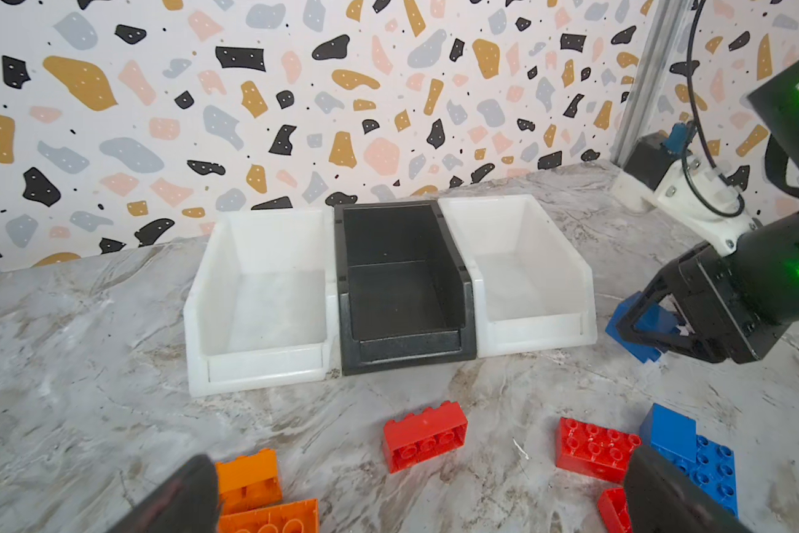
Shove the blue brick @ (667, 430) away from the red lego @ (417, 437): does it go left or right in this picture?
right

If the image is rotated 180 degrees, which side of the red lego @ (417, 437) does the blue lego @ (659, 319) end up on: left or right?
left

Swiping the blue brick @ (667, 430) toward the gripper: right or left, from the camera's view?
left

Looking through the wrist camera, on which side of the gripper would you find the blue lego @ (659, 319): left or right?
right

